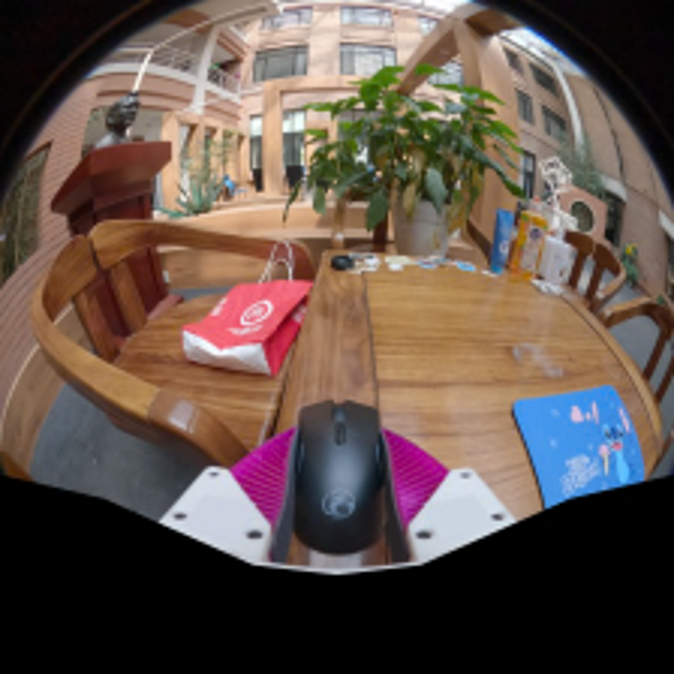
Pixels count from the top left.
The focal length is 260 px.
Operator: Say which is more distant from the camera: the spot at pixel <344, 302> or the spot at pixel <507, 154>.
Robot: spot at pixel <507, 154>
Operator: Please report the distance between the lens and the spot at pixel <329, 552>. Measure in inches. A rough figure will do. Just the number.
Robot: 4
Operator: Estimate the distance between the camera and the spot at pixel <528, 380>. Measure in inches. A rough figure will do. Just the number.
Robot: 10
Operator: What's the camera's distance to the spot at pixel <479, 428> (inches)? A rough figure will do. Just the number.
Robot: 8
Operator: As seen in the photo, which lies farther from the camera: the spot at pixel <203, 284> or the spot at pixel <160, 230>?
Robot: spot at pixel <203, 284>
